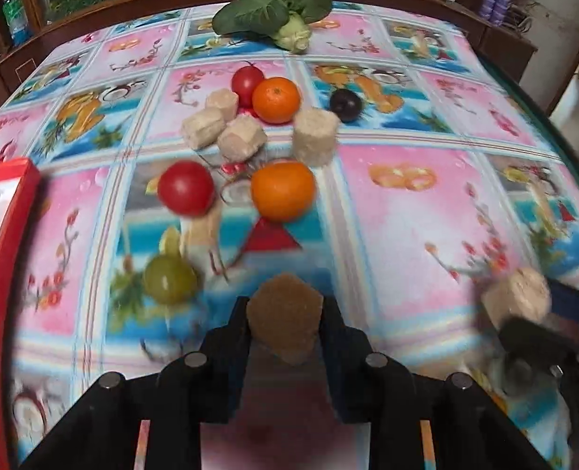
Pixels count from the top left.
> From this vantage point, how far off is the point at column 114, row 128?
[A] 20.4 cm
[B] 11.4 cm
[A]
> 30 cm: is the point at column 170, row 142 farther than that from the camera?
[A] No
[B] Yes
[A]
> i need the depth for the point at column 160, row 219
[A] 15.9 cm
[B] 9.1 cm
[A]
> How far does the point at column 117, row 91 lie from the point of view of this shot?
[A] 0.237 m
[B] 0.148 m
[A]
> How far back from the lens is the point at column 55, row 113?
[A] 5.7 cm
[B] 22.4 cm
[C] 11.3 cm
[B]
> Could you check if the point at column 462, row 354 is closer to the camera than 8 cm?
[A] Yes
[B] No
[B]
